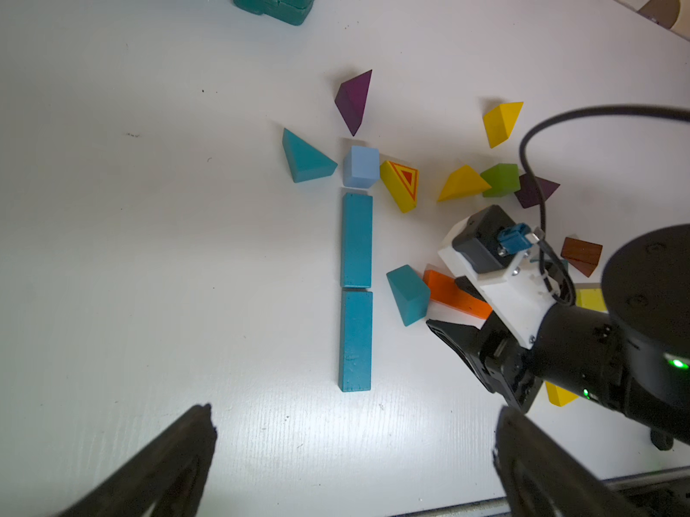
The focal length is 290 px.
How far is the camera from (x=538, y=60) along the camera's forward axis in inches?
15.97

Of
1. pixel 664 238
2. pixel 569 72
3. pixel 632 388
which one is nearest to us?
pixel 664 238

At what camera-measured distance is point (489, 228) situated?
0.20m

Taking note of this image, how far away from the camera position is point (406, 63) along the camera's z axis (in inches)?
13.46

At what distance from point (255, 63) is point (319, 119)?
7.9 cm

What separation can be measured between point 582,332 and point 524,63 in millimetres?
376

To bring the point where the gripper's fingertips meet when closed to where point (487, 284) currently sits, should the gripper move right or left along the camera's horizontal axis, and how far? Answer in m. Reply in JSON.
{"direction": "right", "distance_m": 0.099}

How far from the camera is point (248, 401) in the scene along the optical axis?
10.33 inches

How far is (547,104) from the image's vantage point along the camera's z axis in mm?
402

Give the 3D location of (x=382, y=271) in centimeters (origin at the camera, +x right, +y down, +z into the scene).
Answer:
(4.1, 1.3, 31.0)

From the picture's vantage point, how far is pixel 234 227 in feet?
0.90

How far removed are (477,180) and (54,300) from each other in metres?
0.40

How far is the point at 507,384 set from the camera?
0.714ft

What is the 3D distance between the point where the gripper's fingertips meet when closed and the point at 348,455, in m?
0.23

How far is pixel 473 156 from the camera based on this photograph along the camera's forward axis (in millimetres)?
357

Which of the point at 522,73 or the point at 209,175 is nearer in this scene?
the point at 209,175

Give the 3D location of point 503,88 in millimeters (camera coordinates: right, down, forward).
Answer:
(214, -215, 382)

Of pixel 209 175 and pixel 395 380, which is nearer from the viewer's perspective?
pixel 209 175

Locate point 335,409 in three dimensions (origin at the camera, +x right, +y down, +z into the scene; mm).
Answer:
(-9, 139, 283)

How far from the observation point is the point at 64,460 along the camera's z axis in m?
0.23

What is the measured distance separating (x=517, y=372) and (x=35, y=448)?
366 mm

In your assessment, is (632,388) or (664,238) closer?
(664,238)

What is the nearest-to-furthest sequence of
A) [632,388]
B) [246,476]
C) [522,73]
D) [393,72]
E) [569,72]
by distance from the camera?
[632,388] < [246,476] < [393,72] < [522,73] < [569,72]

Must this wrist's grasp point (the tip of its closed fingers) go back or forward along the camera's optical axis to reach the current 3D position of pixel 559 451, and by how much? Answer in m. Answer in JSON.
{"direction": "back", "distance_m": 0.024}

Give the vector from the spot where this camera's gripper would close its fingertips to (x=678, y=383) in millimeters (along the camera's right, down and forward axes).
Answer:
(149, 3, 31)

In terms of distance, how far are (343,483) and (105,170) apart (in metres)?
0.34
